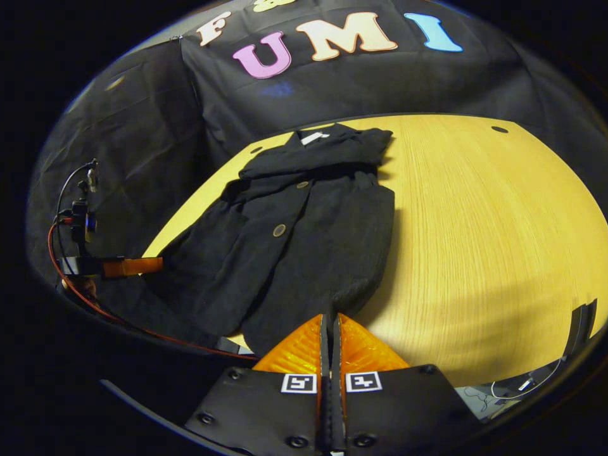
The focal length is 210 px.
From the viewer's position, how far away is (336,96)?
74.9cm

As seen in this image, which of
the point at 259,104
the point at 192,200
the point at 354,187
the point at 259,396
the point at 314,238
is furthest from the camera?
the point at 259,104

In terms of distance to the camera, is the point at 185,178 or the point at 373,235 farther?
the point at 185,178

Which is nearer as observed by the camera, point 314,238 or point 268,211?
point 314,238

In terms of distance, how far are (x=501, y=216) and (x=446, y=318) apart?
18.1cm

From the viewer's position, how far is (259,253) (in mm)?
274

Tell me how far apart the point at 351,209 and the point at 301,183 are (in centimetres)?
14.1

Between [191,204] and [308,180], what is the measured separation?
1.443 feet

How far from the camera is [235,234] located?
0.334 metres

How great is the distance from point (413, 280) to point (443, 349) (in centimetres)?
8.6

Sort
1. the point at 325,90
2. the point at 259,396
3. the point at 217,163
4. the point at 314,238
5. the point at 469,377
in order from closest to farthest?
1. the point at 259,396
2. the point at 469,377
3. the point at 314,238
4. the point at 325,90
5. the point at 217,163

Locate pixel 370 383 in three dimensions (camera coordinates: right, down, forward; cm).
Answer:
(2.4, 6.7, 5.5)

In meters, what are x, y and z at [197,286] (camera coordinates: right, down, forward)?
(-0.162, 0.093, 0.270)

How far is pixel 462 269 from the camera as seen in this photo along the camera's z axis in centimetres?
16.5

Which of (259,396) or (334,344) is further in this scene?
(334,344)

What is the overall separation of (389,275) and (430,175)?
0.227 m

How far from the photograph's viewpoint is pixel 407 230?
233mm

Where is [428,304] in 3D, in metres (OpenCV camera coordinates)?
(0.115, 0.079, 0.157)

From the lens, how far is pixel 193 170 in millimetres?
982

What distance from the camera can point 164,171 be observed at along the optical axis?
31.95 inches

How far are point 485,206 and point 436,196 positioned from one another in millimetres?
78

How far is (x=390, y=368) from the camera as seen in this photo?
0.069 m

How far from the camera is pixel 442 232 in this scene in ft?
0.686
